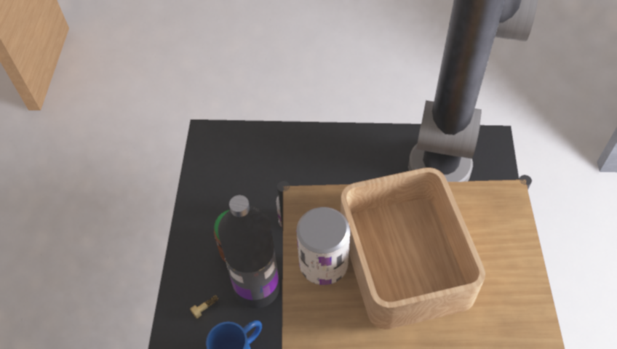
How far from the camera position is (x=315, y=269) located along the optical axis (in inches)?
37.85

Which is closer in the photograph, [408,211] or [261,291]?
[408,211]

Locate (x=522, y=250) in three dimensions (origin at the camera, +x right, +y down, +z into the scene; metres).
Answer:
(0.327, 0.116, 1.029)

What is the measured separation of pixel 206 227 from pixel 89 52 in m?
1.510

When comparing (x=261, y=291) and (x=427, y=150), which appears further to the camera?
(x=427, y=150)

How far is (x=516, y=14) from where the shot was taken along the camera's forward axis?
3.707 ft

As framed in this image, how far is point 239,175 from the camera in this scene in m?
1.453

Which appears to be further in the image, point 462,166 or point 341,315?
point 462,166

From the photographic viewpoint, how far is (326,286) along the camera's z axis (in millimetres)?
1005

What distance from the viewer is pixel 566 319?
1.959 m

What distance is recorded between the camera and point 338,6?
272.7 centimetres

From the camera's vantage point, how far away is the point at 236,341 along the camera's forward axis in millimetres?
1239

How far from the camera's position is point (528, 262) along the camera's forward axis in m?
1.017

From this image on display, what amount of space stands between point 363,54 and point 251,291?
5.070 feet

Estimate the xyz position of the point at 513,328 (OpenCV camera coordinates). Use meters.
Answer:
(0.293, 0.220, 0.960)

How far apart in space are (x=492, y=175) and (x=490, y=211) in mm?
385

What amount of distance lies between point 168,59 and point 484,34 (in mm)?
1738
